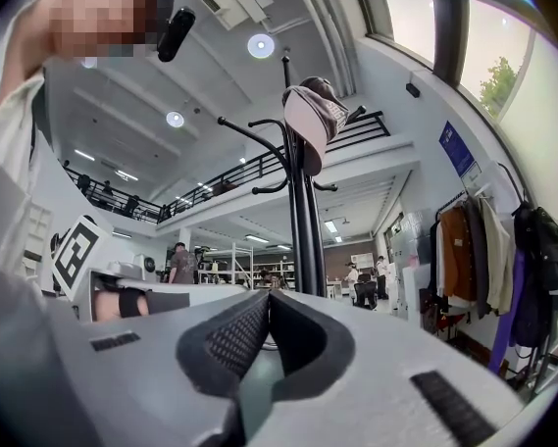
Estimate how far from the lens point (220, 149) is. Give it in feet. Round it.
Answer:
14
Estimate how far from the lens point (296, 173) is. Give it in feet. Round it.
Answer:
1
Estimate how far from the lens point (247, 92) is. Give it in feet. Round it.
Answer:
11
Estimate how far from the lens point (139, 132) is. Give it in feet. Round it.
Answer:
12
